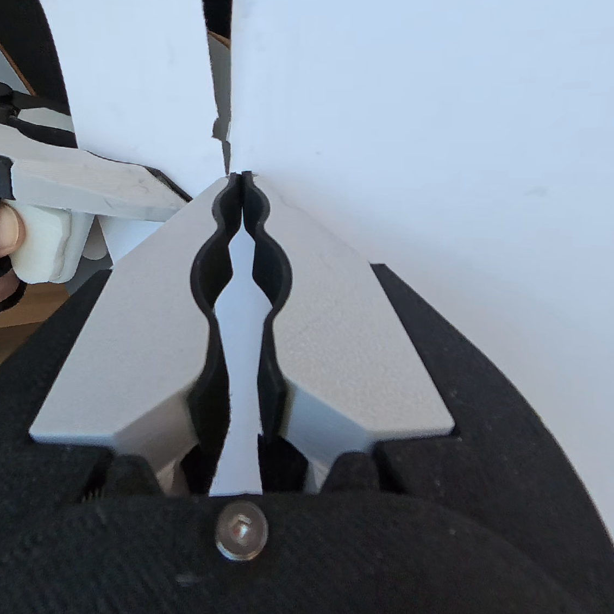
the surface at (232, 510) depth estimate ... 0.057 m
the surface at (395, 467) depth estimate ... 0.068 m
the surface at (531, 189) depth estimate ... 0.103 m
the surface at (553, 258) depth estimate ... 0.104 m
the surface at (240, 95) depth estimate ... 0.143 m
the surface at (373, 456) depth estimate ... 0.070 m
